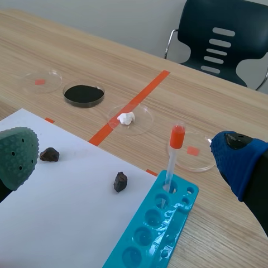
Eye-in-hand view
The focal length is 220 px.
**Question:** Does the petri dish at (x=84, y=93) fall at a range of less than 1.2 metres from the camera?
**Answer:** Yes.

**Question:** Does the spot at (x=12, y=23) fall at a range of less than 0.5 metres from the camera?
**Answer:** No.

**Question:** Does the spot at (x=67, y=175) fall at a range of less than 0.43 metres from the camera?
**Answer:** Yes.

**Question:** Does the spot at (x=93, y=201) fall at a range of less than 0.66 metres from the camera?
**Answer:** Yes.

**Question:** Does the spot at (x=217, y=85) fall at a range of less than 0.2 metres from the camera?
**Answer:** No.

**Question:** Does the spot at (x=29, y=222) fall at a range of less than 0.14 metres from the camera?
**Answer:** No.

